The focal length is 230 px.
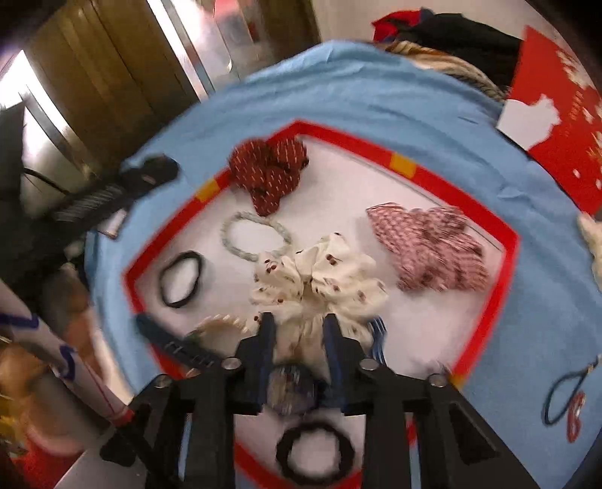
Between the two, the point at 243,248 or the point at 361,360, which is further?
the point at 243,248

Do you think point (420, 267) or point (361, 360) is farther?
point (420, 267)

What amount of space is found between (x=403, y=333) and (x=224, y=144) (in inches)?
12.37

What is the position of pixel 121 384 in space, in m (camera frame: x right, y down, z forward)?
(-0.187, 0.133, 0.163)

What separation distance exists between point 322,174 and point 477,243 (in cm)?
15.5

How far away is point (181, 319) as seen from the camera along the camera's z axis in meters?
0.176

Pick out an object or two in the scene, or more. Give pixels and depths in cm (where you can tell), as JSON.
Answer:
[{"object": "white dotted scrunchie", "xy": [320, 278], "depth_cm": 13.5}, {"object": "red-rimmed white tray", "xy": [504, 263]}, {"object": "pearl bracelet", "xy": [222, 327]}, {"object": "green bead bracelet", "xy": [256, 233]}, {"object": "checked scrunchie", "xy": [429, 248], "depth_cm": 13.1}, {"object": "dark red scrunchie", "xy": [267, 169], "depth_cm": 19.3}]

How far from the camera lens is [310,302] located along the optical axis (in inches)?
5.48

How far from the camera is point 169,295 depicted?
0.621 feet

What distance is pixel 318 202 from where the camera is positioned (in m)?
0.201

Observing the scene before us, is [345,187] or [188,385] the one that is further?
[345,187]

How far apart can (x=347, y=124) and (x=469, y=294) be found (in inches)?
9.58

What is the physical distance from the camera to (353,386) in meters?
0.071

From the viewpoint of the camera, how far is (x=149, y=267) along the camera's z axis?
206mm

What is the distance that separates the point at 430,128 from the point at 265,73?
0.402 meters

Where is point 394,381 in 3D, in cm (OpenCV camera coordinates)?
(3.4, 4.3, 6.7)

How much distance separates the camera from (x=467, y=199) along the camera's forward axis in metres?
0.148

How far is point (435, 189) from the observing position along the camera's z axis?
0.168m
